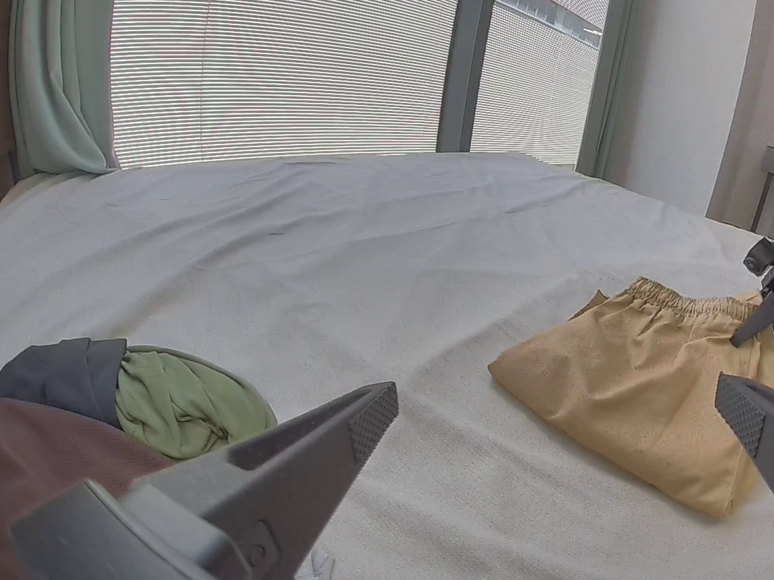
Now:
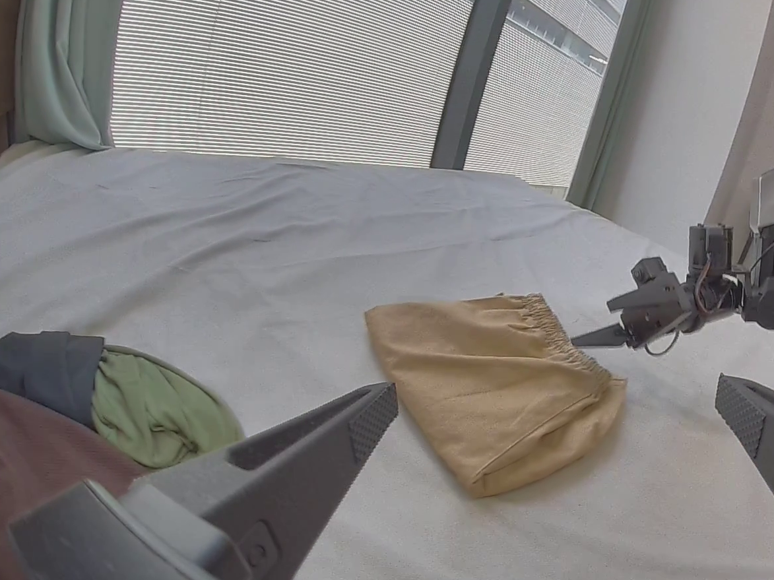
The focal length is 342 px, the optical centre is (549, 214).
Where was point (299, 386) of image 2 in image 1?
[327, 366]
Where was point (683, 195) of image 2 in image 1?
[692, 157]
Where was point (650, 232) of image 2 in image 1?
[664, 195]
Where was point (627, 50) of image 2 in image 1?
[621, 19]
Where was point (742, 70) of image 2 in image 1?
[739, 27]
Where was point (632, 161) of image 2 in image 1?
[637, 130]
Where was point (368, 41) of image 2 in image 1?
[360, 37]
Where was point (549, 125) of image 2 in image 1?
[551, 101]
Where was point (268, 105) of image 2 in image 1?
[269, 111]
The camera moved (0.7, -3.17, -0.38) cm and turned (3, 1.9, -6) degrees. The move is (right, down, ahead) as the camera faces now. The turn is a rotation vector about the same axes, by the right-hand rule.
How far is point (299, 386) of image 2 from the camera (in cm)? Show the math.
In image 1: (327, 366)
Lens distortion: too large to triangulate
Depth by eye ≈ 25.9 cm
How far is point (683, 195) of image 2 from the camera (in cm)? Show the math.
In image 1: (692, 157)
Lens distortion: small
Corrected for the turn = (692, 157) rotated by (-3, -1.9, 6) degrees = (682, 190)
Shift in y = 190 - 195 = -5 px, too small to triangulate
Depth by eye ≈ 206.0 cm
